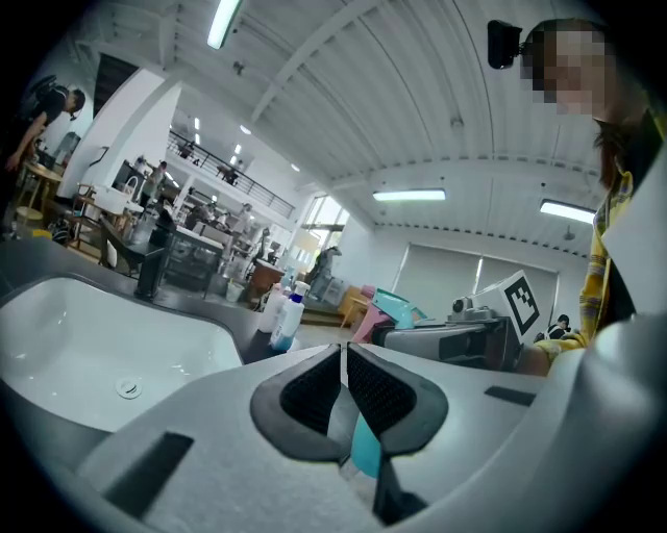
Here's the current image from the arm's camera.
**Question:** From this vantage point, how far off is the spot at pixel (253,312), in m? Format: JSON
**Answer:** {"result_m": 0.49}

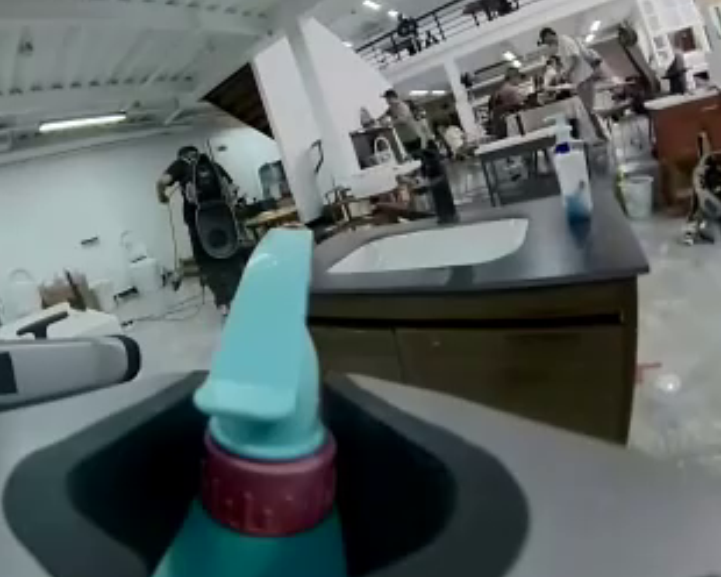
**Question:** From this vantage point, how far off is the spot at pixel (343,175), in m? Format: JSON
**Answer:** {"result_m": 3.57}

